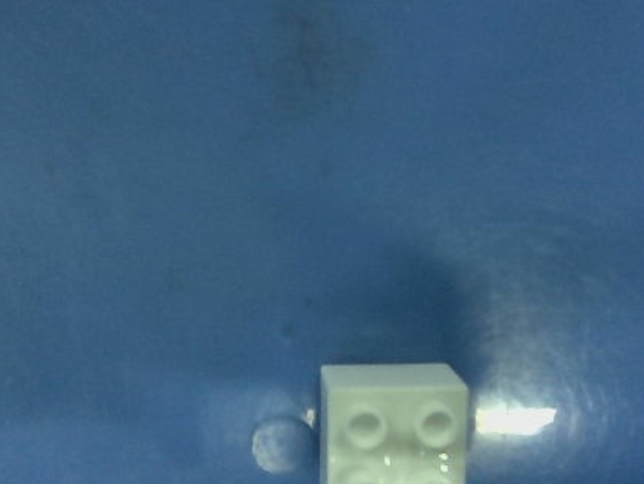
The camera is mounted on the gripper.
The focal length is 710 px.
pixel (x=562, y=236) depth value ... 0.178 m
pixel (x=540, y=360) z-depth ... 0.182 m
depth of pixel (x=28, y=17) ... 0.162 m
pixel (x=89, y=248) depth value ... 0.170 m
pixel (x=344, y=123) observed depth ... 0.171 m
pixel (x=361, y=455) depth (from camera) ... 0.161 m
